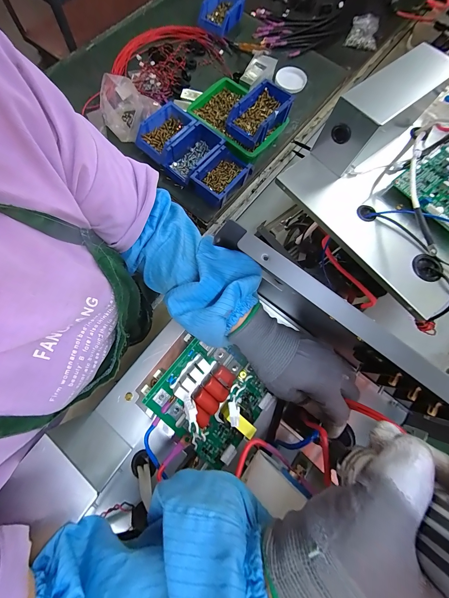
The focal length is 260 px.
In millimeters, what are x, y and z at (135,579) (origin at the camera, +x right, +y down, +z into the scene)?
(-63, 182, 194)

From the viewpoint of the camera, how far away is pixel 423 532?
5.77 inches

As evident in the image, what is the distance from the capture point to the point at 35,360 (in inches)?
7.72

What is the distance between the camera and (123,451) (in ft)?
1.08

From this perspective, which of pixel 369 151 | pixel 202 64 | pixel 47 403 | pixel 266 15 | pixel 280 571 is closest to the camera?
pixel 280 571

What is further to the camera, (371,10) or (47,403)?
(371,10)

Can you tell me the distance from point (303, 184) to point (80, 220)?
402 mm

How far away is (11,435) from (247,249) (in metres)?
0.24

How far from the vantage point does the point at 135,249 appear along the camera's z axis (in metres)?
0.28

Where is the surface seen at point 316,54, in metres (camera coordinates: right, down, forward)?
(0.316, -0.873, 0.837)

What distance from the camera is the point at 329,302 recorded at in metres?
0.24

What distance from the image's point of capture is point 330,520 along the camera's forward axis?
0.544 ft

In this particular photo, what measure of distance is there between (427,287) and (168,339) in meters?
0.39

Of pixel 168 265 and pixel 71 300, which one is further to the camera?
pixel 168 265

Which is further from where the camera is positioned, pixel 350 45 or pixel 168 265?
pixel 350 45

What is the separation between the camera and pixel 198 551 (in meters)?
0.19

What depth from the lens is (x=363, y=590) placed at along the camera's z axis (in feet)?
0.51

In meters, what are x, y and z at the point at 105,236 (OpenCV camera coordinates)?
(-0.124, -0.067, 0.244)

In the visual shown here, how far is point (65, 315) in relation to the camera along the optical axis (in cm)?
19.0

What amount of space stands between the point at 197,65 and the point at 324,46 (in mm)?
478

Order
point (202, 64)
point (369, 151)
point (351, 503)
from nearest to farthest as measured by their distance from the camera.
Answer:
point (351, 503)
point (369, 151)
point (202, 64)

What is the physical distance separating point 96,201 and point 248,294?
177 mm

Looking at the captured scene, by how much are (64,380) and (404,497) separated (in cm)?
23.6
